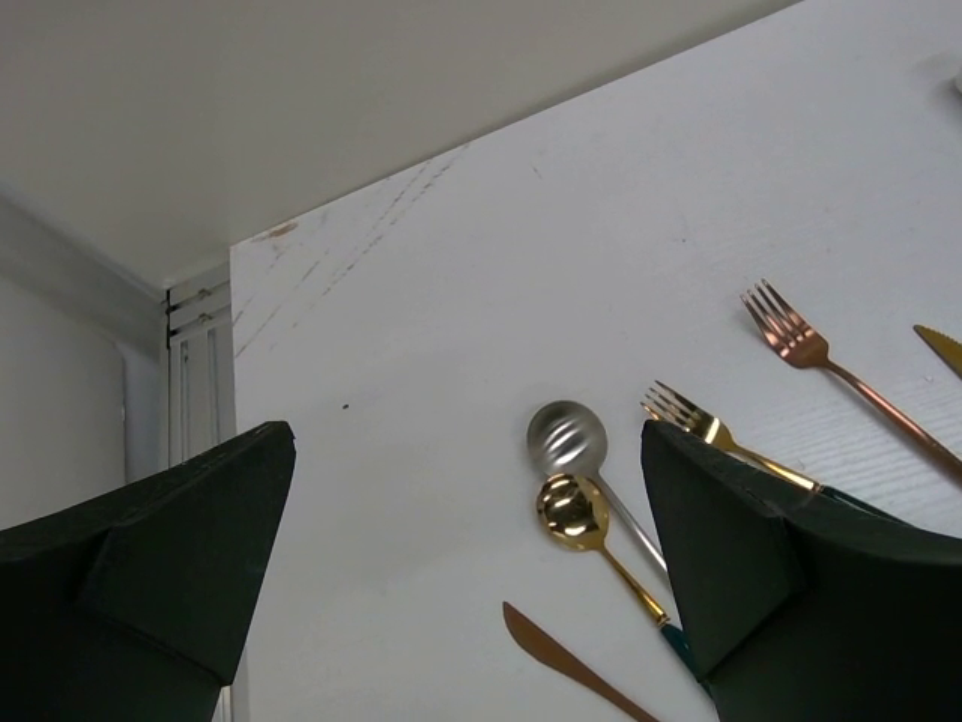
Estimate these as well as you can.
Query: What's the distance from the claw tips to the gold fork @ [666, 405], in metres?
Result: around 0.252 m
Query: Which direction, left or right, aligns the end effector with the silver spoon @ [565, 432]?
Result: right
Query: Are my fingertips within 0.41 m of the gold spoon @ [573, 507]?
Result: yes
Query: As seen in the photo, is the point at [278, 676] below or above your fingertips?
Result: below
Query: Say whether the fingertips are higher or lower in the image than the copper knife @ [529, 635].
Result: higher
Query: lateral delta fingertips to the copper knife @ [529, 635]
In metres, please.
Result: 0.032 m right
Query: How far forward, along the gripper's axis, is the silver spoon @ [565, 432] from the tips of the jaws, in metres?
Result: around 0.115 m
